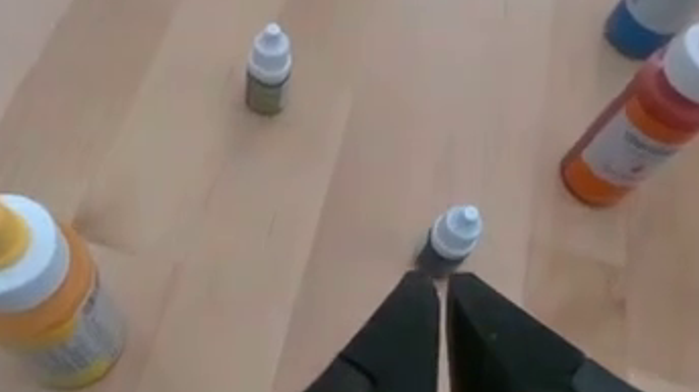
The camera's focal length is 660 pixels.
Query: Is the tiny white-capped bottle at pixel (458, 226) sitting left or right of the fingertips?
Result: right
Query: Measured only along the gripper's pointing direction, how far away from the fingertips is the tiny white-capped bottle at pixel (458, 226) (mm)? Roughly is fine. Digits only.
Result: 134
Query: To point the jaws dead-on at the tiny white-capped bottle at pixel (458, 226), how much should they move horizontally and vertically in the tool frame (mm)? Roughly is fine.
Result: right: 24, down: 41
